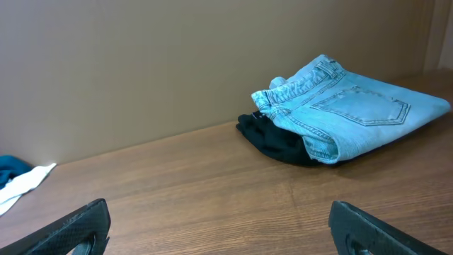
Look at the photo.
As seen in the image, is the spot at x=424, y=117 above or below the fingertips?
Above.
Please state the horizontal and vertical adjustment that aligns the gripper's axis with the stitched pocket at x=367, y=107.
0.238 m to the right, 0.059 m down.
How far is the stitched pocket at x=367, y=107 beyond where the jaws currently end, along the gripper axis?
About 0.293 m.
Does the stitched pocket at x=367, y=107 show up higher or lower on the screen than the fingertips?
Higher.
